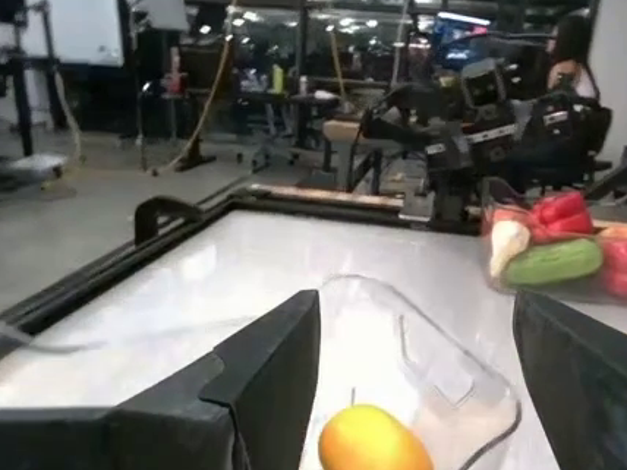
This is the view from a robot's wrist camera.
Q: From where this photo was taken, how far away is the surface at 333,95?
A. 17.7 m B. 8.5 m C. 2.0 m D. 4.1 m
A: D
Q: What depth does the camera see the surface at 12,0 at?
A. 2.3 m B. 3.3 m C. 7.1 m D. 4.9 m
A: B
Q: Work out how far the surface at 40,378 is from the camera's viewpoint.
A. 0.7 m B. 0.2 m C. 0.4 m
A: C
